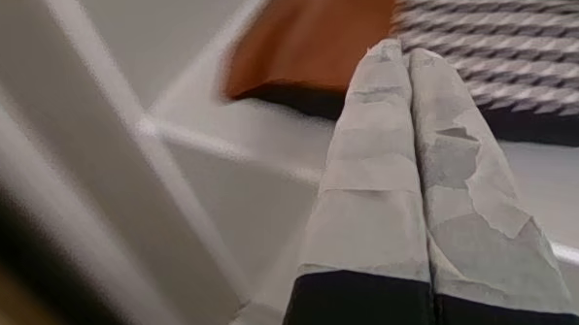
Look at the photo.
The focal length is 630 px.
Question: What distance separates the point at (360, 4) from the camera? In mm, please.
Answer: Approximately 586 mm.

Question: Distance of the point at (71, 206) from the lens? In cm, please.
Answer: 72.4 cm or so.

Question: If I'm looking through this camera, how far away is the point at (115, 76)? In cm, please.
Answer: About 69.6 cm.

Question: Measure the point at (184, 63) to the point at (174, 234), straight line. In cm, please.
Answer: My estimate is 24.3 cm.

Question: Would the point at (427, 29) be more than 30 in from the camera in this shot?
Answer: No

